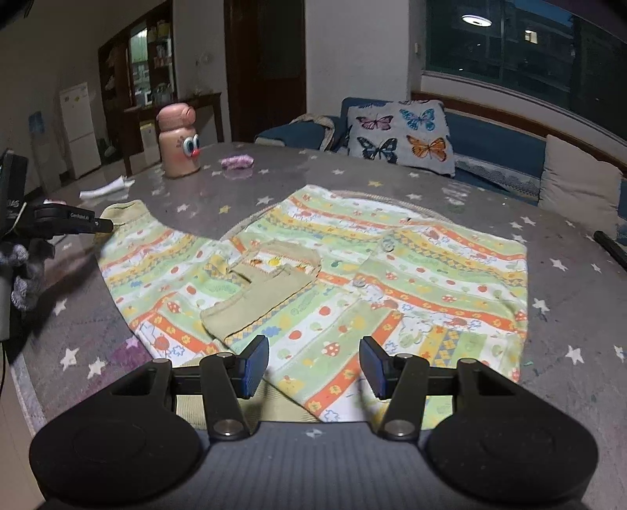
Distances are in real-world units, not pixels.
Euclidean pixel (458, 336)–pixel (285, 374): 0.134 m
pixel (216, 237) depth value: 0.346 m
range to pixel (122, 59): 2.816 m
camera depth of pixel (205, 112): 2.540 m
camera depth of pixel (458, 336): 0.204 m
